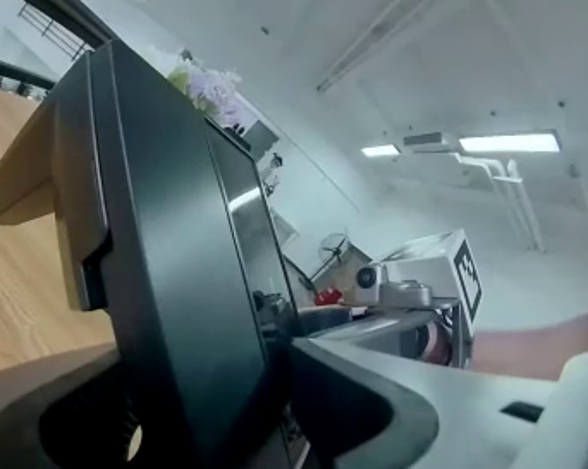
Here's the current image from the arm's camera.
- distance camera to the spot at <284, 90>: 505.7 cm.
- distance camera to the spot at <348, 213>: 588.1 cm.
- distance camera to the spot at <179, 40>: 403.0 cm.
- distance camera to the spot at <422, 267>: 19.3 cm.
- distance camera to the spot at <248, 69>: 472.5 cm.
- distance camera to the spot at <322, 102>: 531.6 cm.
